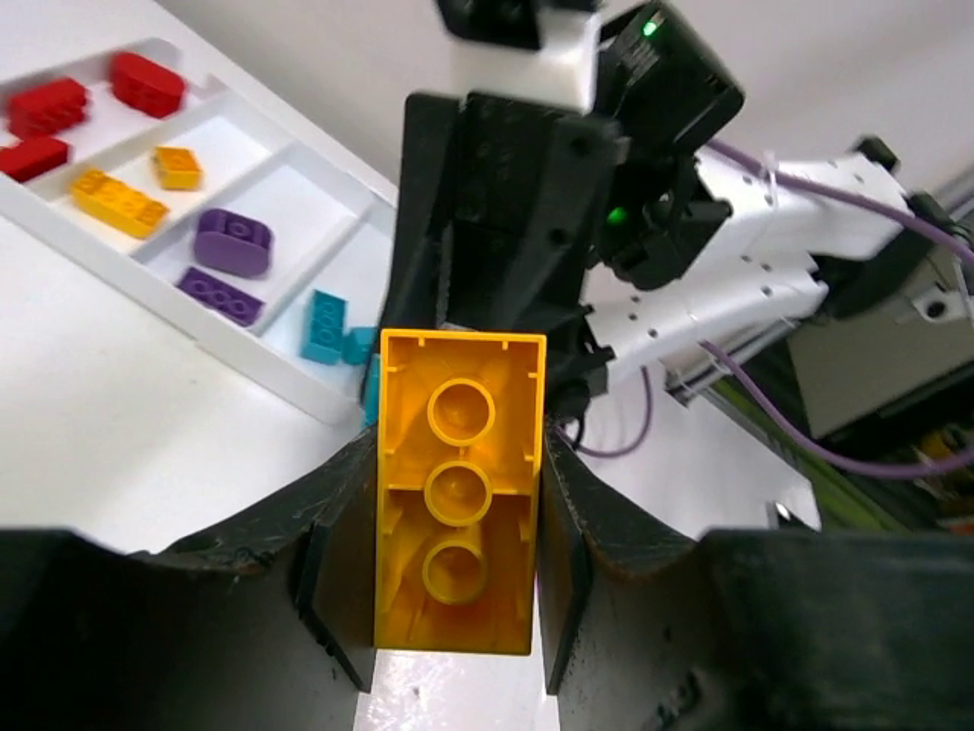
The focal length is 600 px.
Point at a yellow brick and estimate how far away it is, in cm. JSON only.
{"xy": [177, 168], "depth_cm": 52.1}
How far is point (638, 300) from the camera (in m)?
0.51
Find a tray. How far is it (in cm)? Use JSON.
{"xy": [332, 227], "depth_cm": 62.7}
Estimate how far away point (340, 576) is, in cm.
8.8
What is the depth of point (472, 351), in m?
0.12
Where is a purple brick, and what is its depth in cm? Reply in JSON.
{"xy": [232, 244], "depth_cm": 48.7}
